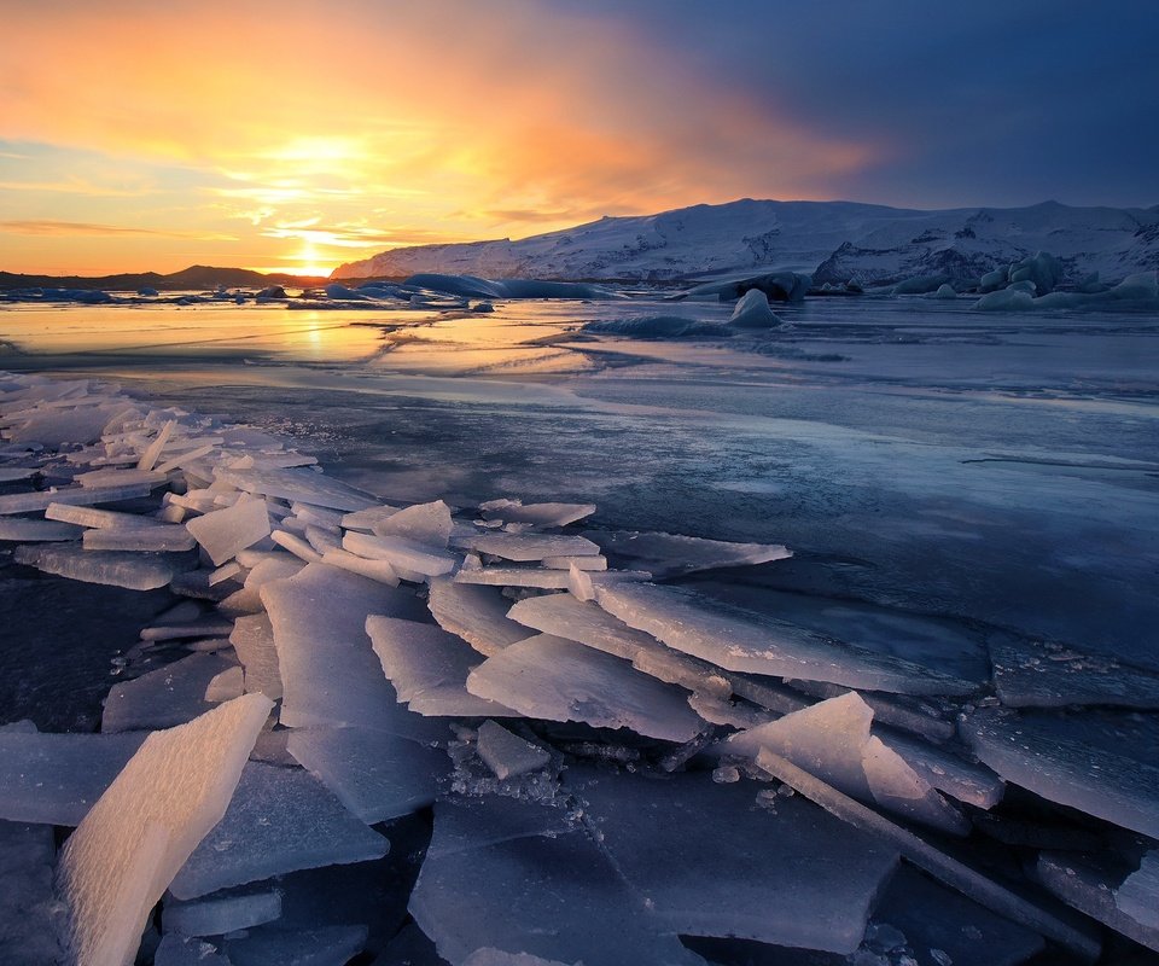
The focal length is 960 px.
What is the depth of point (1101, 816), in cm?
169.0
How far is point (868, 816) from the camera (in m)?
1.719
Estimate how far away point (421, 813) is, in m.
1.791
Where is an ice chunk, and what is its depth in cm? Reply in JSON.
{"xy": [762, 640], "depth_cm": 212.9}
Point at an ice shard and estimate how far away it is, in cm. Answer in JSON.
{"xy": [583, 690], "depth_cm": 198.3}
